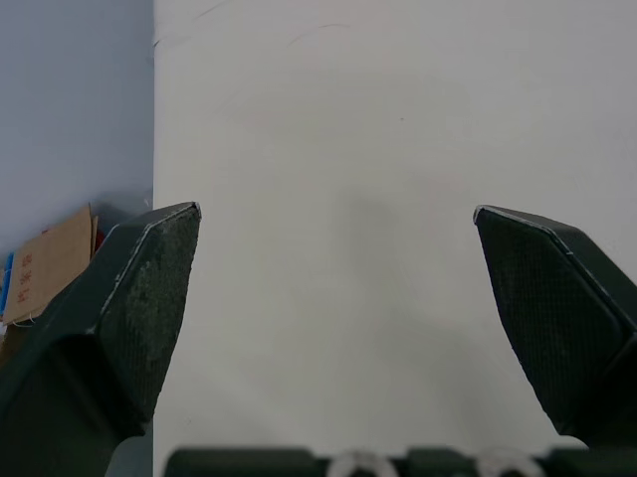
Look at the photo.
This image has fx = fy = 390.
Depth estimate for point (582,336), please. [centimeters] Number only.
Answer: 6.3
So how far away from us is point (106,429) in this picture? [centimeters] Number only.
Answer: 6.4
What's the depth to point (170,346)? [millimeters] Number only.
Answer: 78
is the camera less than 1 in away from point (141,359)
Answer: No.
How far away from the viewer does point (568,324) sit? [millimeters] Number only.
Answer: 66
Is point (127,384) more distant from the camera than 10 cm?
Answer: No.
